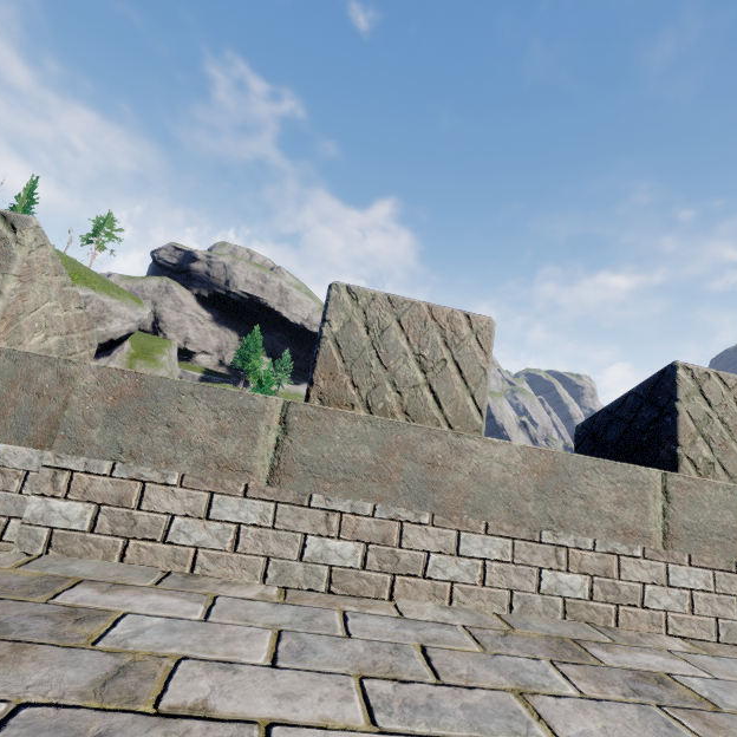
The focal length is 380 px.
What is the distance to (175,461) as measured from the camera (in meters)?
2.19

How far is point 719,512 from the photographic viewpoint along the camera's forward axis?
2.70 m

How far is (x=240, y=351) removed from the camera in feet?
228

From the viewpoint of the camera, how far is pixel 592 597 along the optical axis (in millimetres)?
2441

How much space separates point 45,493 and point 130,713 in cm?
152

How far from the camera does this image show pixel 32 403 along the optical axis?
2146mm

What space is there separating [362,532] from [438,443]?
73 cm

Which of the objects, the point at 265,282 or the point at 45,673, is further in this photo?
the point at 265,282

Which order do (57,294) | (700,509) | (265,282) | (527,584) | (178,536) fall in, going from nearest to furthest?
(178,536), (527,584), (700,509), (57,294), (265,282)

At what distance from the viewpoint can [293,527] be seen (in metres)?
2.23

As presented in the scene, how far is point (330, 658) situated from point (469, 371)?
2022 mm

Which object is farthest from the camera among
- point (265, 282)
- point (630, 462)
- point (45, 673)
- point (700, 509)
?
point (265, 282)

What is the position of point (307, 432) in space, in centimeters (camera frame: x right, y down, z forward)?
(-38, 40, 234)

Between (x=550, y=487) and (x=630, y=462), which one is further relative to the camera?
(x=630, y=462)

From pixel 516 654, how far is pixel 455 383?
1.64 m

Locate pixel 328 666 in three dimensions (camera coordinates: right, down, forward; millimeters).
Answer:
(-151, 1135, 1438)

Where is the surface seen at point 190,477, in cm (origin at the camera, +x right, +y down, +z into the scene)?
(-103, 63, 219)

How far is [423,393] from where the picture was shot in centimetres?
280

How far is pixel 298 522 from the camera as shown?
224cm

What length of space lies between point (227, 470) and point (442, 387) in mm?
1579

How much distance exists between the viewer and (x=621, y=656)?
2025 millimetres

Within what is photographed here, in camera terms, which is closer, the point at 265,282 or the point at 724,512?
the point at 724,512

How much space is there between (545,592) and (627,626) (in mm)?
612
